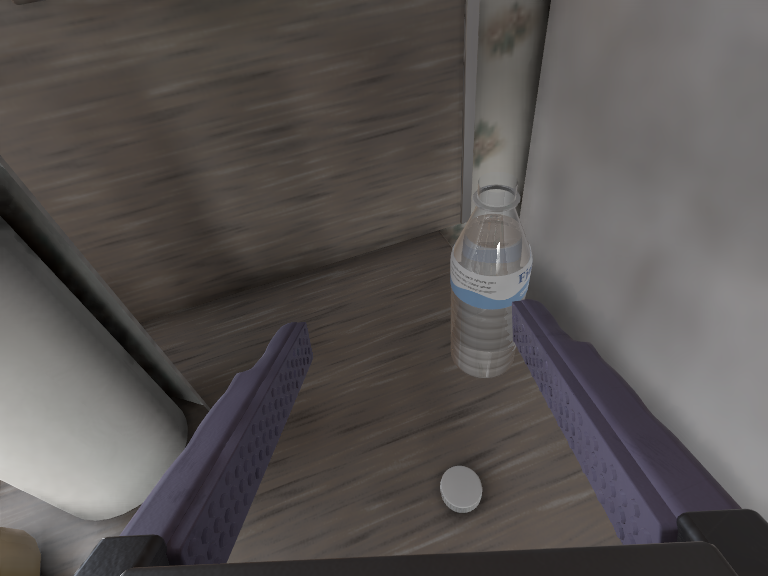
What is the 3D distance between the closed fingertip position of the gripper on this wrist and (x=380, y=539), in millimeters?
227

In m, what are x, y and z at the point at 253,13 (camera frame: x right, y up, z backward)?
(-0.108, 0.226, -0.343)

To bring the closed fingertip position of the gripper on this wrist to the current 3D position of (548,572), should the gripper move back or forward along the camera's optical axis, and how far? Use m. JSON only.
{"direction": "back", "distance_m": 0.115}

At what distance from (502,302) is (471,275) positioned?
0.034 meters

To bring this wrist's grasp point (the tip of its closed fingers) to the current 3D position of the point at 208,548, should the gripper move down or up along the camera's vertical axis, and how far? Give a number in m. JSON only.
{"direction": "down", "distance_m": 0.035}

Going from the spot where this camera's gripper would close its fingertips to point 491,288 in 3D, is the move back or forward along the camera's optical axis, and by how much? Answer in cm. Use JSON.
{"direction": "forward", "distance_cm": 14.1}

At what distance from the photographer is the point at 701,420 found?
0.366 meters

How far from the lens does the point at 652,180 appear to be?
1.132ft

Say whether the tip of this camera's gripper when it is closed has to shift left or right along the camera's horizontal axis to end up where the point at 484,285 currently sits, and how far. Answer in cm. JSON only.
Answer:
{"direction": "right", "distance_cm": 6.4}

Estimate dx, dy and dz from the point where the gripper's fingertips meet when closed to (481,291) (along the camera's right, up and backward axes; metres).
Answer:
(0.063, 0.014, -0.145)

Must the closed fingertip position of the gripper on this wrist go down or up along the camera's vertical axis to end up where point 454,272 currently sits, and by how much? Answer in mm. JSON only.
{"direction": "up", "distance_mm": 29}

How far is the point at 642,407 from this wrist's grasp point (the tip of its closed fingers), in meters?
0.088

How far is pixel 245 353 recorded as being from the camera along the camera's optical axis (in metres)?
0.454

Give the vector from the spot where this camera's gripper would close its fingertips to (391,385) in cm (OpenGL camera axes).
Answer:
(-0.3, -7.8, -23.9)

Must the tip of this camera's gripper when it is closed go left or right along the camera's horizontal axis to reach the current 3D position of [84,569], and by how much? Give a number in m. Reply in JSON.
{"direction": "left", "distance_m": 0.060}

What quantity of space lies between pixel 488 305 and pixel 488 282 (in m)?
0.024

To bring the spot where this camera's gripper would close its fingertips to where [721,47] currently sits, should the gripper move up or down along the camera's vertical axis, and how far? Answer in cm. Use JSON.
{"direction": "up", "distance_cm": 17.0}

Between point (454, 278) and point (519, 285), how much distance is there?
49 millimetres

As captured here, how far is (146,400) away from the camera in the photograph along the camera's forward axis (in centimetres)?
33.7

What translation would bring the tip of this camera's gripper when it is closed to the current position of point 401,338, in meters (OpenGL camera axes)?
(0.009, -0.037, -0.277)
